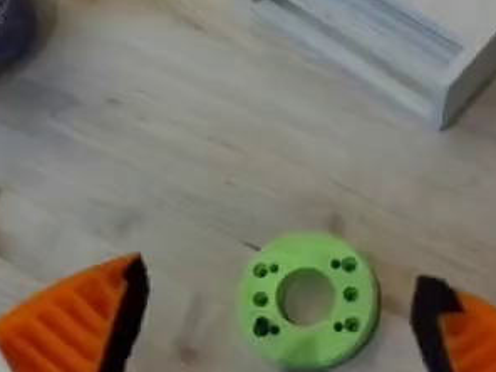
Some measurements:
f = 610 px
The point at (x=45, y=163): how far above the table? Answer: 0.0 cm
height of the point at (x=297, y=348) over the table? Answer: 1.9 cm
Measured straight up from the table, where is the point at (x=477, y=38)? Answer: 5.4 cm
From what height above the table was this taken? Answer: 39.5 cm
